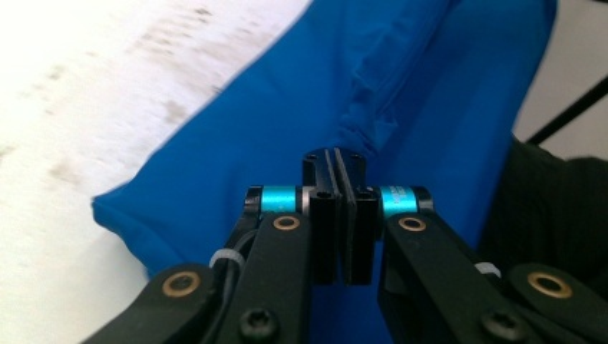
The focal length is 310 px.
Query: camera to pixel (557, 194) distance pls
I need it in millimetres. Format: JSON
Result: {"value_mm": 321}
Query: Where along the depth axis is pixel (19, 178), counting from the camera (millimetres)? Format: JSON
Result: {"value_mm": 187}
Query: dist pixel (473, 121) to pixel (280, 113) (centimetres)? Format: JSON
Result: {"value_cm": 10.9}
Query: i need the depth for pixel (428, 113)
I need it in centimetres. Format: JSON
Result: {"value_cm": 17.4}
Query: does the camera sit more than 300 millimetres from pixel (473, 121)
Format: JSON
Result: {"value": false}
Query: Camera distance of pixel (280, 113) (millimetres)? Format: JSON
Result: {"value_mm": 185}
